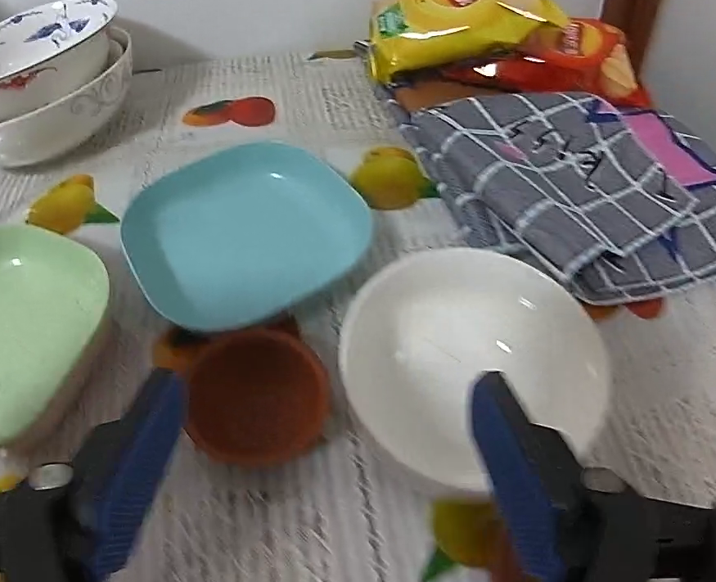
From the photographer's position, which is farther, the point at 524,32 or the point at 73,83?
the point at 524,32

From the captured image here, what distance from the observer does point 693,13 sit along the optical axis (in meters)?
0.433

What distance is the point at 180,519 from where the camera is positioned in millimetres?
211

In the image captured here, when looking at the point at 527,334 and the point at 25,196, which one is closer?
the point at 527,334

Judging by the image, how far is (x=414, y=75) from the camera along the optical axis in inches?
17.71

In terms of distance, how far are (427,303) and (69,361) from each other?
7.70 inches

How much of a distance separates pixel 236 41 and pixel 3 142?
0.922 feet

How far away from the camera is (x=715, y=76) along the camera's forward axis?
0.434m

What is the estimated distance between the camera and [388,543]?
212 mm

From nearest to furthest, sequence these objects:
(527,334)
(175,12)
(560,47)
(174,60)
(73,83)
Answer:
(527,334)
(73,83)
(560,47)
(175,12)
(174,60)

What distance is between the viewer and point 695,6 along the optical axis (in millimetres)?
424

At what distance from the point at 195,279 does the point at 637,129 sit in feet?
1.175

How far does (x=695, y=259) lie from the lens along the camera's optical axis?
0.996 ft

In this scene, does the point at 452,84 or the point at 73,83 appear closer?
the point at 73,83

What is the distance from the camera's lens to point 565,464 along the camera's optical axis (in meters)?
0.083

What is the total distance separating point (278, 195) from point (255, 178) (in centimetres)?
2.3

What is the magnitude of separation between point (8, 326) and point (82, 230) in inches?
3.64

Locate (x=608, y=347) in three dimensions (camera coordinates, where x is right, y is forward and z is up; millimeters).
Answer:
(153, 281, -37)

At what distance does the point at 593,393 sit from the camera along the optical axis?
204mm

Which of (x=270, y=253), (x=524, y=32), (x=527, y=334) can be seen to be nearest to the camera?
(x=527, y=334)

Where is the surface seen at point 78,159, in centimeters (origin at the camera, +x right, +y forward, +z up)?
(-23.6, 36.9, 10.8)

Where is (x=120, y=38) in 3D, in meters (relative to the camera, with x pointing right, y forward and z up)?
(-0.219, 0.387, 0.232)

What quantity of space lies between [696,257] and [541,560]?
1.057 feet
